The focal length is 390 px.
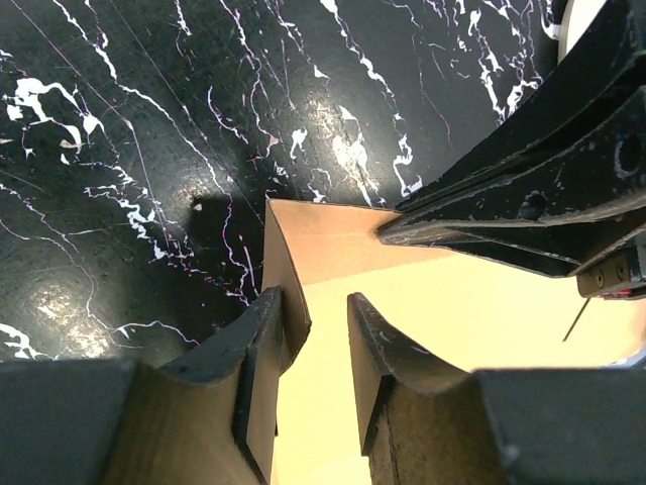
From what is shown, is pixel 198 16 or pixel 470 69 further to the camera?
pixel 470 69

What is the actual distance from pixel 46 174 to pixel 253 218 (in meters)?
0.118

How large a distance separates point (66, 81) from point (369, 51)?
196 mm

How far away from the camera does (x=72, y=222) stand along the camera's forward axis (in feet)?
0.719

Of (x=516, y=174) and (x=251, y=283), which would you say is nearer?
(x=516, y=174)

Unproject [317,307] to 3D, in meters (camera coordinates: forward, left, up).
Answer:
(0.212, 0.004, -0.033)

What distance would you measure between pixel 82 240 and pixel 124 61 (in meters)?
0.105

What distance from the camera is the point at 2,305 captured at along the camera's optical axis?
0.210m

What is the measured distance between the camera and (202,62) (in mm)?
238

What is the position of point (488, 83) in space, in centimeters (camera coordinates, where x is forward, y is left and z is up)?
(33.8, -14.2, 14.1)

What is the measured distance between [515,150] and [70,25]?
230mm

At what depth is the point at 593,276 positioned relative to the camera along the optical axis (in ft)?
0.461

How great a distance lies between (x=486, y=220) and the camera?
0.419ft

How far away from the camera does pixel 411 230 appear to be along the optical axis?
0.524 feet

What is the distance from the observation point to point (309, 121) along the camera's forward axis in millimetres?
273

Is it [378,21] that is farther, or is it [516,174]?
[378,21]

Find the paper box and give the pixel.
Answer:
[454,314]

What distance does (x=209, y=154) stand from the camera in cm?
24.7
